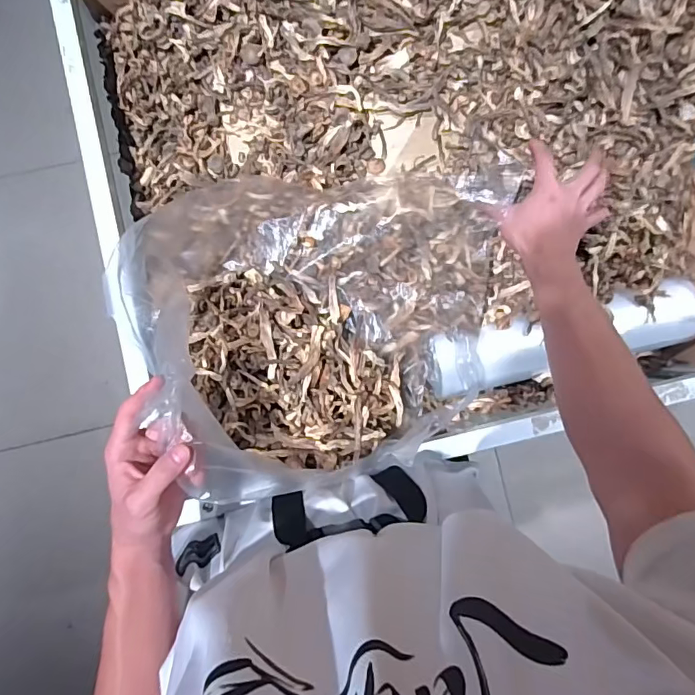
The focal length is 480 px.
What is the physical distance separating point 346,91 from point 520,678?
58.4 cm

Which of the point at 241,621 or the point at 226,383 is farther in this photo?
the point at 226,383

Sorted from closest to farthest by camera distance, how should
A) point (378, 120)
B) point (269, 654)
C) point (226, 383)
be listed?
point (269, 654) → point (226, 383) → point (378, 120)

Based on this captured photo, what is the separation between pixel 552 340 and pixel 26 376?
1706mm

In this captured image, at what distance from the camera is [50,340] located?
1613 mm

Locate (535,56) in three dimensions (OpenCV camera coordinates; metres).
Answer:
(0.226, -0.356, 0.580)

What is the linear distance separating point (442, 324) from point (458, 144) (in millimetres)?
225

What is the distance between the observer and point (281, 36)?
589mm

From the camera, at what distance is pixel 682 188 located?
0.642 meters

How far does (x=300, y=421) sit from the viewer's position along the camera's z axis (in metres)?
0.536

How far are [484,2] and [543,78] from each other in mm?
113

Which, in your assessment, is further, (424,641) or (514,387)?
(514,387)

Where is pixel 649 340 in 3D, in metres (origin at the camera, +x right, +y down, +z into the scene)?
(0.393, -0.012, 0.659)

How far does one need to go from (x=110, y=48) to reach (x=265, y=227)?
0.382 metres

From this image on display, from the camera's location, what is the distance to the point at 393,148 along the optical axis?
585 millimetres

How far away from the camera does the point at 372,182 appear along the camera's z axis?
0.591 metres

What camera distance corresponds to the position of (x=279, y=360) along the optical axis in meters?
0.554

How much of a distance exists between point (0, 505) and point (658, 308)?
2051 mm

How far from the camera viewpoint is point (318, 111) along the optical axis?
1.931 ft

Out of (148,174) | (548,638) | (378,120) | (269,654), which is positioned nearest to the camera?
(548,638)

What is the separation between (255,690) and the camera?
0.797 ft

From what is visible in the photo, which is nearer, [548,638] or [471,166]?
[548,638]

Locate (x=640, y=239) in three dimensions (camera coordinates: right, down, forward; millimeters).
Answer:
(390, -148, 663)
